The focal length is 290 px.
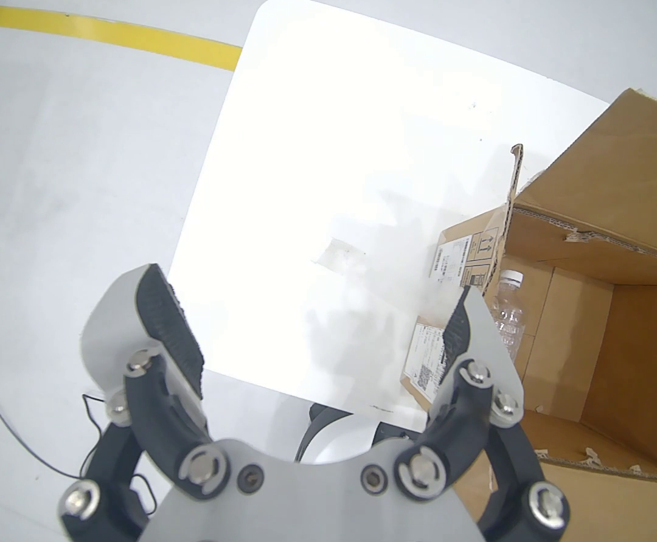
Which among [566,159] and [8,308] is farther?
[8,308]

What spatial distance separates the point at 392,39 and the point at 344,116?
0.149 metres

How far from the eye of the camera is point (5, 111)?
3.228ft

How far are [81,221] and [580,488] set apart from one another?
1425mm

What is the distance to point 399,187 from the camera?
0.443 metres

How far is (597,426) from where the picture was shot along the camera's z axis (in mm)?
411

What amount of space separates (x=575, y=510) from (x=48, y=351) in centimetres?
146.0

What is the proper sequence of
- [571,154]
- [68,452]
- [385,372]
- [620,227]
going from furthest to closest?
[68,452] > [385,372] > [620,227] > [571,154]

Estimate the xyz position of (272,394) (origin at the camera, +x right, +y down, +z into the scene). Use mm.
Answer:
(-195, 433, 1002)

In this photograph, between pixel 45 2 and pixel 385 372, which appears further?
pixel 45 2

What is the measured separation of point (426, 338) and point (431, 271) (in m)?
0.107

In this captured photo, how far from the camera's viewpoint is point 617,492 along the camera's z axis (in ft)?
0.898

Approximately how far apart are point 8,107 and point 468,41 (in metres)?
1.819

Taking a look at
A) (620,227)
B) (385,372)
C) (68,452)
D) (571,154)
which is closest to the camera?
(571,154)

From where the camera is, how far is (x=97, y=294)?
0.993 m

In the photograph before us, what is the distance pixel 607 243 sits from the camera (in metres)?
0.304

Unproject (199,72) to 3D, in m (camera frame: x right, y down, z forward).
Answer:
(-0.481, -0.743, 1.038)

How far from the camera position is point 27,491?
94.8 centimetres

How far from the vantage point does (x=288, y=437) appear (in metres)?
1.000

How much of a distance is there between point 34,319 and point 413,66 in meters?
1.420

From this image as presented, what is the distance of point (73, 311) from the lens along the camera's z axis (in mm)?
985

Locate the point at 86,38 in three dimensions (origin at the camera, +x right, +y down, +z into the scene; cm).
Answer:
(-94.5, -91.1, 101.1)
